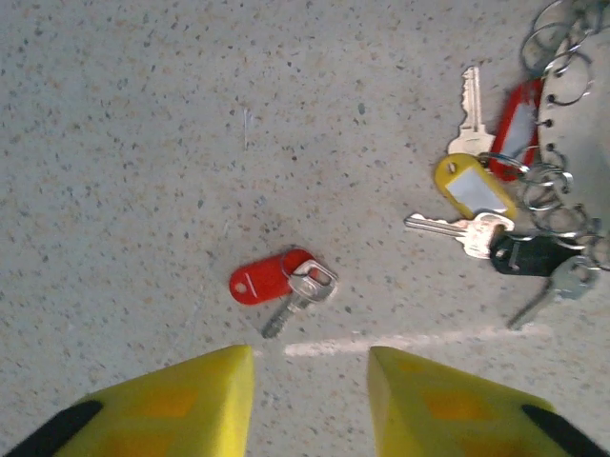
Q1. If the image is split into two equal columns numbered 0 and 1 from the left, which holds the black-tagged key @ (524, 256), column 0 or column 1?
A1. column 1

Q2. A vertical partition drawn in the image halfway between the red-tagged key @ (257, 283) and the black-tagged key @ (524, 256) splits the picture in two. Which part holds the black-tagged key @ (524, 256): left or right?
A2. right

